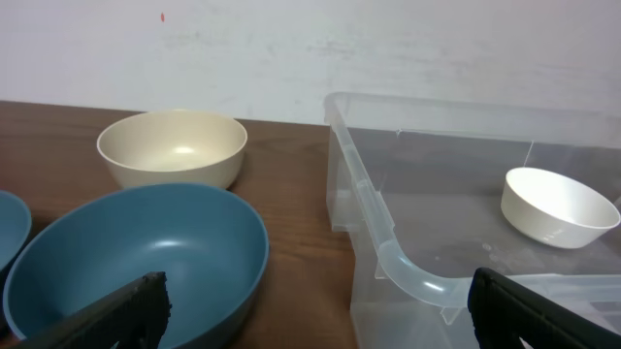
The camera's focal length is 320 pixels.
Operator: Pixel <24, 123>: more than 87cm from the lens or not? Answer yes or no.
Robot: No
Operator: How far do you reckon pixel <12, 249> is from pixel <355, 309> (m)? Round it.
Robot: Around 0.28m, point to point.
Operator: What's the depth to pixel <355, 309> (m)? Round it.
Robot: 0.26m, roughly.
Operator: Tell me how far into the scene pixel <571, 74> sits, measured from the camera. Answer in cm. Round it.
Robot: The depth is 56cm.
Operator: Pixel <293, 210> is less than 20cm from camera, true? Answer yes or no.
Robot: No
